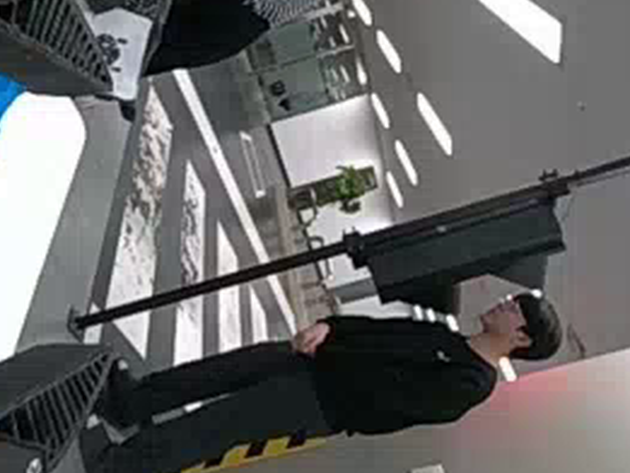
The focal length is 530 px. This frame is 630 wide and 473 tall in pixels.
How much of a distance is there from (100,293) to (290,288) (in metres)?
6.061

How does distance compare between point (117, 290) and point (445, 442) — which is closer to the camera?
point (445, 442)

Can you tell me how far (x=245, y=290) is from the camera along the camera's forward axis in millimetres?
5224

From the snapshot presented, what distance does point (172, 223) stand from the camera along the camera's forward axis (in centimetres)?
355.7

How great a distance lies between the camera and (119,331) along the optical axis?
2.377 m

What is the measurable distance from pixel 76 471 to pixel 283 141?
268.29 inches

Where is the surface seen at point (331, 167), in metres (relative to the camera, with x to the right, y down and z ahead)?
(0.254, -1.071, 8.107)

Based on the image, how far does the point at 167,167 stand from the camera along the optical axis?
377.5cm

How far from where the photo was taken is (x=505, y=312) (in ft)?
6.019

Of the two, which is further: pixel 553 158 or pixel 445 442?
pixel 553 158

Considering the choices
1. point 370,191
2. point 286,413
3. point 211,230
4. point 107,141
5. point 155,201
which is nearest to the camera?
point 286,413

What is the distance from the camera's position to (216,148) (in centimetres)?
565.6

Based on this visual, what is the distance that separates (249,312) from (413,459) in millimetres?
3260

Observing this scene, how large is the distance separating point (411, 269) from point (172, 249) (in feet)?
6.397

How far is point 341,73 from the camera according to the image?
26.189ft

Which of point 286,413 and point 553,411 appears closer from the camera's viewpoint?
point 286,413

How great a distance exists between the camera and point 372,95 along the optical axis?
26.292ft

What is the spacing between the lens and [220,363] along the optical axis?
2.046m

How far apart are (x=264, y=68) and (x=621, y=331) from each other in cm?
636.1

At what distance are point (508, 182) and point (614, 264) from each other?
1510 millimetres

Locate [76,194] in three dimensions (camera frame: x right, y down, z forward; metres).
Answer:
(-1.077, -0.191, 2.310)

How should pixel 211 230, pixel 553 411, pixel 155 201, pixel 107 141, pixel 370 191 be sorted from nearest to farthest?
pixel 553 411
pixel 107 141
pixel 155 201
pixel 211 230
pixel 370 191

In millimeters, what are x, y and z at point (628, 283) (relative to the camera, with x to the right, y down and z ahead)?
(1914, 285, 3271)
